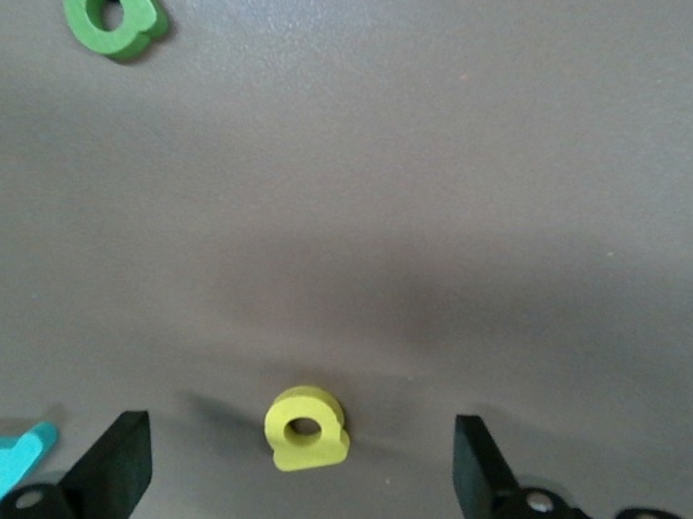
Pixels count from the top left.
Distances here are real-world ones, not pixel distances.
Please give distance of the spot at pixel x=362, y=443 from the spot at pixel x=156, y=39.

Approximately 0.141 m

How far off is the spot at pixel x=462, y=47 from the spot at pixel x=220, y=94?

Approximately 0.071 m

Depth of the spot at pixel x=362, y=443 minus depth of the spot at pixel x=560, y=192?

Approximately 0.022 m

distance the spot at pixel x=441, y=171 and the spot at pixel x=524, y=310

Approximately 0.049 m

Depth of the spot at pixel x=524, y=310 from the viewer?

Approximately 0.158 m

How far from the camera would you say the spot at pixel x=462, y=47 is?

Approximately 0.143 m

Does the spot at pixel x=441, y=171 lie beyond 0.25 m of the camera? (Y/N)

N

